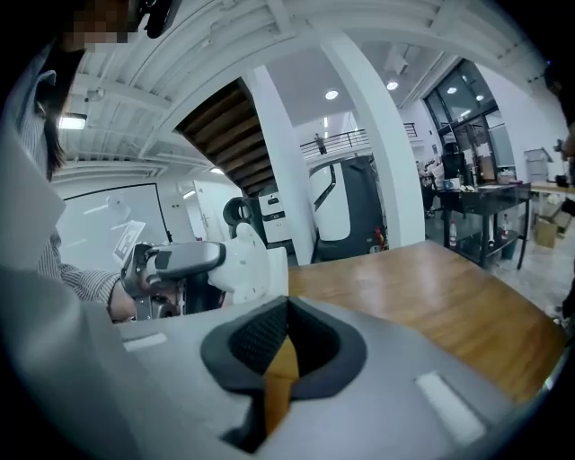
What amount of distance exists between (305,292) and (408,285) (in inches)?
11.57

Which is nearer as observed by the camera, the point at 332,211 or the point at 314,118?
the point at 332,211

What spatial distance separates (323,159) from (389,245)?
5.735m

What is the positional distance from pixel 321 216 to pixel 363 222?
43.7cm

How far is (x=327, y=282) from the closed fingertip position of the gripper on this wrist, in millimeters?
363

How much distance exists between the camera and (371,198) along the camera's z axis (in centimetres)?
118.8

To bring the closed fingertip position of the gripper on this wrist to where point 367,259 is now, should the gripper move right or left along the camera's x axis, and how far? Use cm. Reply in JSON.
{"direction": "right", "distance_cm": 31.0}

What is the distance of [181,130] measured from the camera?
59.98 inches

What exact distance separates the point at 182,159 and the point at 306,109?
4.415 metres

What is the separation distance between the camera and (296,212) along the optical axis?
136.9cm

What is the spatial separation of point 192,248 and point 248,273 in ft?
0.213

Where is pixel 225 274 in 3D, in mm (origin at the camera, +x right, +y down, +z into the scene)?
(-66, 47, 128)

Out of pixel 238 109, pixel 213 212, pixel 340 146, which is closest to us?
pixel 238 109

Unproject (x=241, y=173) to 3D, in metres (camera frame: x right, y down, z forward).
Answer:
(-0.998, -1.148, 2.644)

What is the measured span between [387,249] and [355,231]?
389mm

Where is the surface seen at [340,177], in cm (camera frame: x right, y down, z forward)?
(50.0, -50.0, 123.3)

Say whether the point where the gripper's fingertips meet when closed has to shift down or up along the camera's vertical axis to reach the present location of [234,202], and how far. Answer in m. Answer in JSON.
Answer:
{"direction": "up", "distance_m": 0.211}

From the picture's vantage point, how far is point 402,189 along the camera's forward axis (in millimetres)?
724

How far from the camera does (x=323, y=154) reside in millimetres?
5587

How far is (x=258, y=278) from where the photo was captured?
159mm

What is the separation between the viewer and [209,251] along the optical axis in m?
0.120

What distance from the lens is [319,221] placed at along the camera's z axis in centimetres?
148.7

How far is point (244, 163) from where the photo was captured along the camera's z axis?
2344mm

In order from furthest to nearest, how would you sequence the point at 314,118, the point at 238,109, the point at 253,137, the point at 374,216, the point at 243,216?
the point at 314,118, the point at 253,137, the point at 238,109, the point at 374,216, the point at 243,216

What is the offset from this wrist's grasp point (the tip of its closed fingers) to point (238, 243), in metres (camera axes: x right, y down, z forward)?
(-0.050, -0.036, 0.040)

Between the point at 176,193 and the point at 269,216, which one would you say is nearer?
the point at 269,216
